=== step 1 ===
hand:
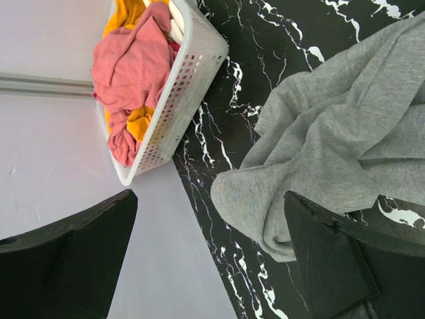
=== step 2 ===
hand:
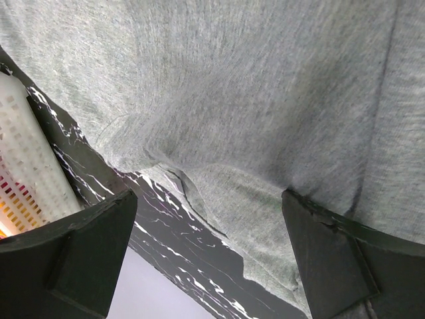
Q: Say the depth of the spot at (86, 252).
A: 91 mm.
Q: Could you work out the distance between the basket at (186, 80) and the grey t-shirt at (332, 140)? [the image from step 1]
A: 226 mm.
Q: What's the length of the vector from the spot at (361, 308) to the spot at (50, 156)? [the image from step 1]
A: 550 mm.
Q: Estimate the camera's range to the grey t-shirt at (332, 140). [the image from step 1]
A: 214 mm.
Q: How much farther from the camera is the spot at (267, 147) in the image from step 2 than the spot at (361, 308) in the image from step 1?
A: 54 mm.
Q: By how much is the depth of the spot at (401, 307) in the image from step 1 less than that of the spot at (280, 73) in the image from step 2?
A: 48 mm.
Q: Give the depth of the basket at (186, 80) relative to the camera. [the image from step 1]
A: 365 mm.
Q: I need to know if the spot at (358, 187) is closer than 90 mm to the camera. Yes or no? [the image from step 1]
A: No.
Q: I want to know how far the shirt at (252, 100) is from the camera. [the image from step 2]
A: 122 mm.
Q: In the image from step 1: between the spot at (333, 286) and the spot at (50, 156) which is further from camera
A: The spot at (50, 156).
